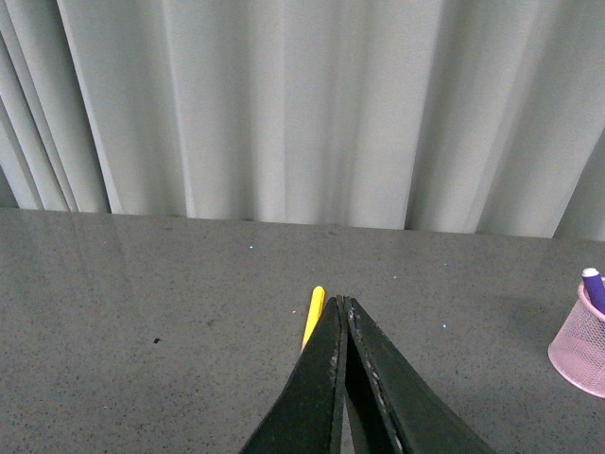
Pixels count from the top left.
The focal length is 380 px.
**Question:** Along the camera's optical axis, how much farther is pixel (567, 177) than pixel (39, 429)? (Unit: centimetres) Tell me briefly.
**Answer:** Pixel (567, 177) is 26.7 centimeters farther back.

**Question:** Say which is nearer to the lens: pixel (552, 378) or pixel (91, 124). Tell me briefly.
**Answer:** Pixel (552, 378) is in front.

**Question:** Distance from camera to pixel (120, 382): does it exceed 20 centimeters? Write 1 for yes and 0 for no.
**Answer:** 1

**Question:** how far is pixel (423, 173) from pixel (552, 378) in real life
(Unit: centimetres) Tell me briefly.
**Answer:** Around 35.5 centimeters, point to point.

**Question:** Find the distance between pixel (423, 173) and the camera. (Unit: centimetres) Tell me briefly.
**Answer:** About 64.1 centimeters from the camera.

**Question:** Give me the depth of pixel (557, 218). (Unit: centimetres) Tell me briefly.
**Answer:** Approximately 65.4 centimeters.

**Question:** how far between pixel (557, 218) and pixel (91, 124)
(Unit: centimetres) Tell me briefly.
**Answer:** It comes to 78.7 centimeters.

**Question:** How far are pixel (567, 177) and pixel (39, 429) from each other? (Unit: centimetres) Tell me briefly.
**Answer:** Somewhere around 76.7 centimeters.

